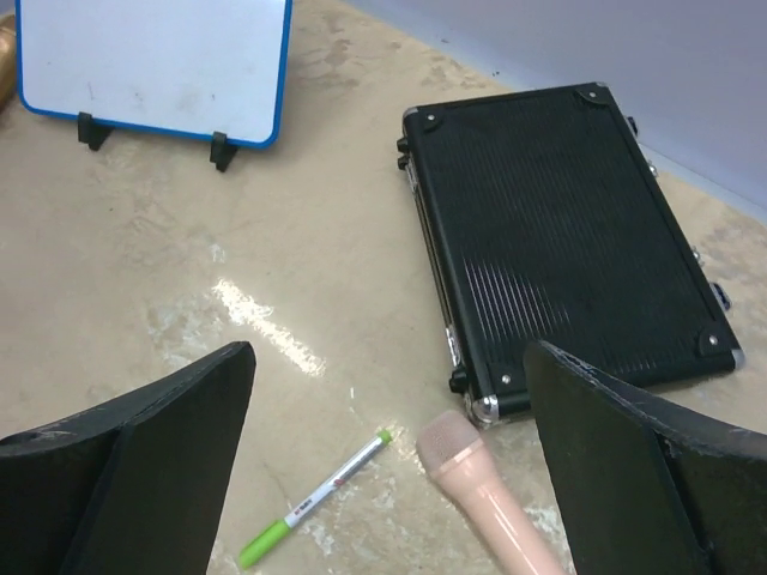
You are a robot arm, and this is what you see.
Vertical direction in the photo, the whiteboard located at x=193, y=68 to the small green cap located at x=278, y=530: down.
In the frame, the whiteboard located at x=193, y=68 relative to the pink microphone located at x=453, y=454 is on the left.
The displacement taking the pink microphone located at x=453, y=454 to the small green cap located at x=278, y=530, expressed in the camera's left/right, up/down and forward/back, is 12.7 cm to the left, 6.2 cm down and 1.7 cm forward.
